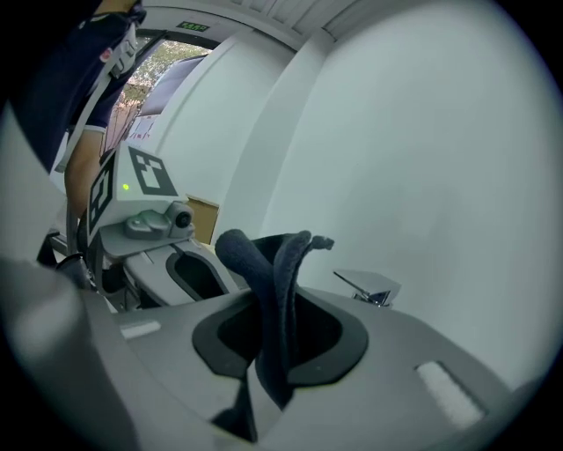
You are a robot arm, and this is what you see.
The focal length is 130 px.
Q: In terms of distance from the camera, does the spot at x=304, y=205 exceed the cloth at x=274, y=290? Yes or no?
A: Yes.
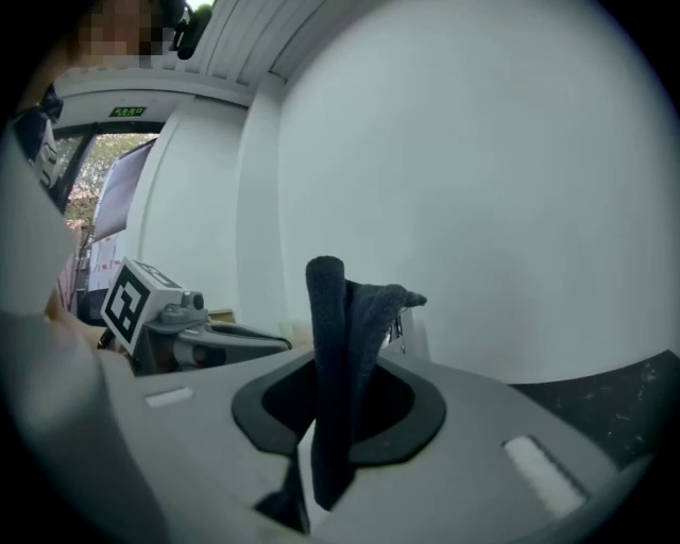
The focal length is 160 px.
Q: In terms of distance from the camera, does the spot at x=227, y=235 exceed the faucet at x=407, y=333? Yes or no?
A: Yes.
